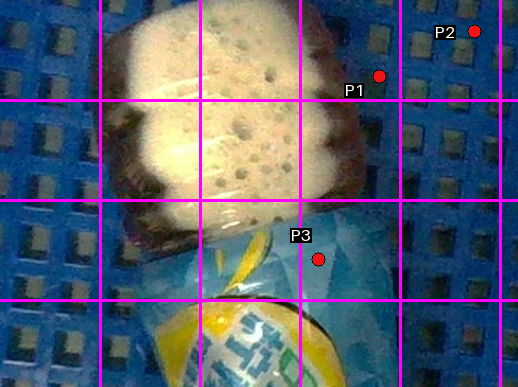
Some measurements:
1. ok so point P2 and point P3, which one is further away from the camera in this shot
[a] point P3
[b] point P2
[b]
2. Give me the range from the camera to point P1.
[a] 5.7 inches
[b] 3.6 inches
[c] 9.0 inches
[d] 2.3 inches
[c]
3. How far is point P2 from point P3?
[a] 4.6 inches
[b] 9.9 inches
[a]
